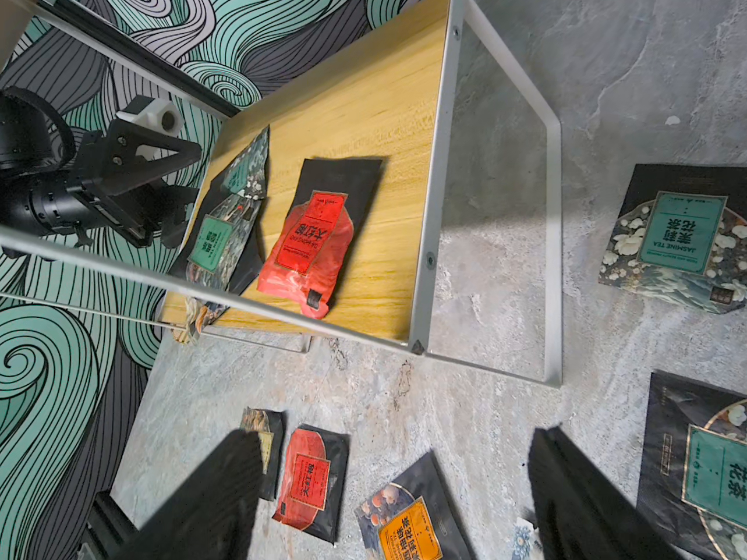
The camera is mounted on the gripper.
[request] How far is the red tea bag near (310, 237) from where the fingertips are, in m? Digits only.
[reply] 0.146
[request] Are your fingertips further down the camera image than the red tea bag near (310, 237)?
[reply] yes
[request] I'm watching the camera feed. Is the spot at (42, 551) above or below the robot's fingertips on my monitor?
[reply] below
